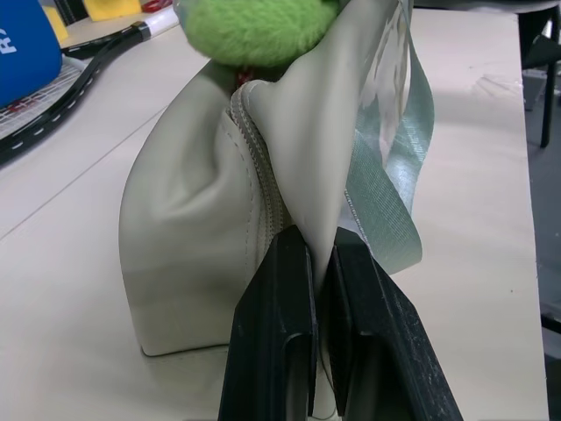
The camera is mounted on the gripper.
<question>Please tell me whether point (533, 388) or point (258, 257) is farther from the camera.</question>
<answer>point (533, 388)</answer>
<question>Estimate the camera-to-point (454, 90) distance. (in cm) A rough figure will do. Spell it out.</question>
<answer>forty centimetres</answer>
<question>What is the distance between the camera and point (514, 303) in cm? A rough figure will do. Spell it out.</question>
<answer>twenty centimetres</answer>
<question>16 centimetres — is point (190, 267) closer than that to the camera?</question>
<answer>yes</answer>
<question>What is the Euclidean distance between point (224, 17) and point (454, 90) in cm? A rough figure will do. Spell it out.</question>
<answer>thirty-eight centimetres</answer>
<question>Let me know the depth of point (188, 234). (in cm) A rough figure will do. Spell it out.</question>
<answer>ten centimetres</answer>
